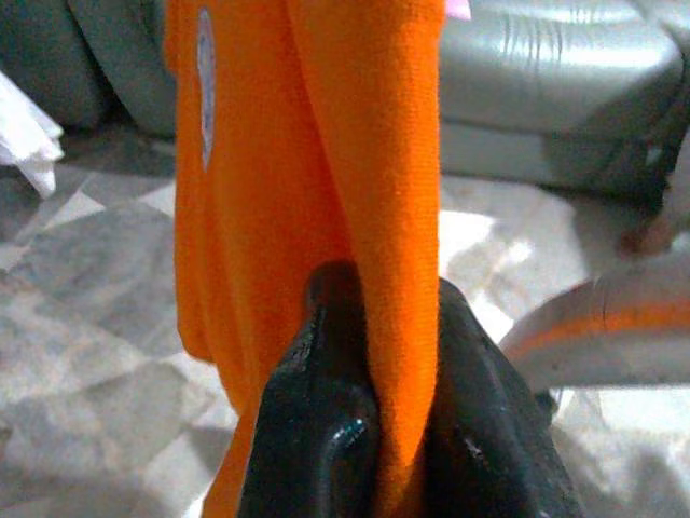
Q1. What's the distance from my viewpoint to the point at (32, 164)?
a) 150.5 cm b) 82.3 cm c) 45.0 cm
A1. b) 82.3 cm

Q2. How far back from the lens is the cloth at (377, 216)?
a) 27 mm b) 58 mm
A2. b) 58 mm

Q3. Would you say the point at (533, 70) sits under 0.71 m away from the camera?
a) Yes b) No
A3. b) No

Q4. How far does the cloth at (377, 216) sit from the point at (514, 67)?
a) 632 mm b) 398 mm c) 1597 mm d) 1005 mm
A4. d) 1005 mm

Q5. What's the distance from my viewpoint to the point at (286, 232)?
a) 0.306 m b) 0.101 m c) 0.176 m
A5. b) 0.101 m

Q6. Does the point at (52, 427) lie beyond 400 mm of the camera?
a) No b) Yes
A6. b) Yes

